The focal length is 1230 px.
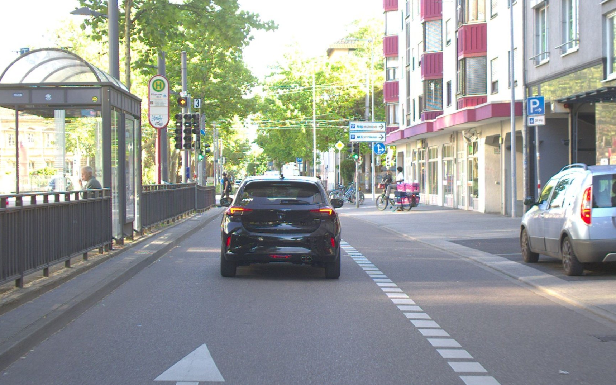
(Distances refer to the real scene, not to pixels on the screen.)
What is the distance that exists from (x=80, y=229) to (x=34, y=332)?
18.0 ft

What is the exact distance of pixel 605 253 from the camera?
17.3 meters

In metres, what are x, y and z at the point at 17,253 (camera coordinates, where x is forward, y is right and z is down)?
(12.22, -2.90, 0.60)

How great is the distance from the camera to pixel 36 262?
13033mm

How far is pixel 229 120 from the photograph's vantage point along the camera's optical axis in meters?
54.5

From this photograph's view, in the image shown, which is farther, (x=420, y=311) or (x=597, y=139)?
(x=597, y=139)

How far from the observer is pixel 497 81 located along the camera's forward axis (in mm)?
46494

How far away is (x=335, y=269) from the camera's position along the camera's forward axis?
55.2 feet

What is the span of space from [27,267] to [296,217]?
4698 mm

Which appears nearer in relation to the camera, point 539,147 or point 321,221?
point 321,221

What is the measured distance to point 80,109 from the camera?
22.1 metres

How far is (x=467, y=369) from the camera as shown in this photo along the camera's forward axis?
9618 millimetres

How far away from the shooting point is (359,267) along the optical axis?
19.0 metres

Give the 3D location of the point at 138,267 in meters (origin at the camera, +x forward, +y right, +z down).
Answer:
(16.75, -2.31, 1.02)

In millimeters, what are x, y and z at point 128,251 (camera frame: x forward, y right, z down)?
(19183, -2799, 924)

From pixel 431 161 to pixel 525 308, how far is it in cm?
5277

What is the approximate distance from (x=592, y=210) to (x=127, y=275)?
6670 millimetres

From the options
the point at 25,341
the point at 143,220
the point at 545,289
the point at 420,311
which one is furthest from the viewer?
the point at 143,220

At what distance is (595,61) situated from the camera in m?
32.8

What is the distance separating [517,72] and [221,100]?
1532 cm

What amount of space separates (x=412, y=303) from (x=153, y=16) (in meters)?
14.6

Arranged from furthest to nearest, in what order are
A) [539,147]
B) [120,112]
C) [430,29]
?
[430,29], [539,147], [120,112]

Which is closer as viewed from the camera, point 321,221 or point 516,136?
point 321,221
